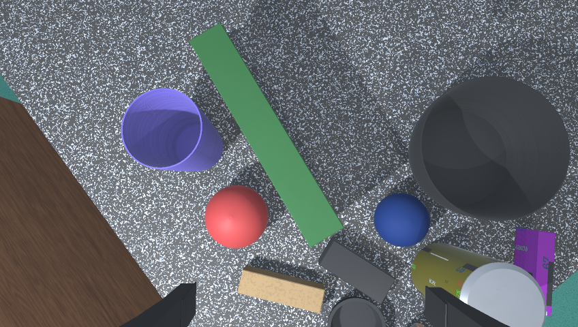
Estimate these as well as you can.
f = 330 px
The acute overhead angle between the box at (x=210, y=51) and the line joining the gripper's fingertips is 58°.
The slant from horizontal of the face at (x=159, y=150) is 86°.
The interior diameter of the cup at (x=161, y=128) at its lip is 2.7 in.
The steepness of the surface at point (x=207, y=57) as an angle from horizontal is 0°.
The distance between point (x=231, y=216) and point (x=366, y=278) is 6.2 in.
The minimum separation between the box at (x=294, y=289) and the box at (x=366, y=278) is 0.7 in.
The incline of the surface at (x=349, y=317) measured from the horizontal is 0°.
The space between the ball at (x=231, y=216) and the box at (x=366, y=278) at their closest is 2.7 in.
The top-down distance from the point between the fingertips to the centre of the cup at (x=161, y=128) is 6.3 in.
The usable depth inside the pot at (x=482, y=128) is 2.9 in.
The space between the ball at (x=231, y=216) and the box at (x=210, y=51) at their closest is 0.8 in.
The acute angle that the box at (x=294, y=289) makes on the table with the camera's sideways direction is 13°.
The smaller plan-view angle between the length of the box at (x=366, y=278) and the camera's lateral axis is 32°.
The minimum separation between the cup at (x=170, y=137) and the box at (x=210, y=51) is 0.9 in.
